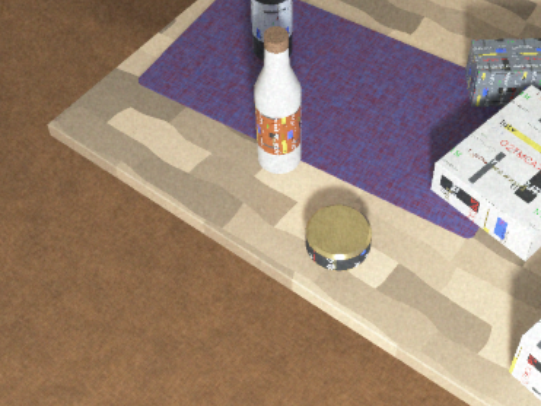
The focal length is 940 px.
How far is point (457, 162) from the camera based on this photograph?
4.006 ft

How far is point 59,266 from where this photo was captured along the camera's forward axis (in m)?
1.951

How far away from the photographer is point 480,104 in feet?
4.439

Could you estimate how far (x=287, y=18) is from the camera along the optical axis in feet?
4.472

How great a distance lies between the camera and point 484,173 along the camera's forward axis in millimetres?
1210

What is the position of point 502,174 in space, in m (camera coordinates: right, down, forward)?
(0.300, -0.037, 1.208)

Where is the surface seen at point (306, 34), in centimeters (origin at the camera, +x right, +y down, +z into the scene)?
(5.7, -26.2, 145.5)

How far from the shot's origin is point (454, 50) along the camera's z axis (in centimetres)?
143.1

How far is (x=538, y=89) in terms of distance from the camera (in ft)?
4.248

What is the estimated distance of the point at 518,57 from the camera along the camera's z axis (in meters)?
1.316

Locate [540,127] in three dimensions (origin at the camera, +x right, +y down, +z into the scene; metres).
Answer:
(0.363, -0.101, 1.253)

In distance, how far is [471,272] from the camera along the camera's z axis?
1.193m
